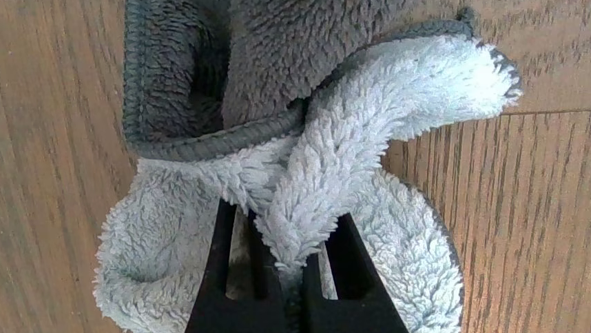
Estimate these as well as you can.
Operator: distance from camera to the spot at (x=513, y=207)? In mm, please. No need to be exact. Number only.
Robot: 151
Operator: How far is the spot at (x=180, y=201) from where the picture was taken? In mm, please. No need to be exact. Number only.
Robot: 123
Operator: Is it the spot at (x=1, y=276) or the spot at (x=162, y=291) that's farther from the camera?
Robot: spot at (x=1, y=276)
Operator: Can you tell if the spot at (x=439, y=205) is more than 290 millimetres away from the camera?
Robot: No
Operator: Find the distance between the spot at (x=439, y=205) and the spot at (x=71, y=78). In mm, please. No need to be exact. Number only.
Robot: 123
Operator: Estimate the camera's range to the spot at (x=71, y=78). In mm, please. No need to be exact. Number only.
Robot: 133
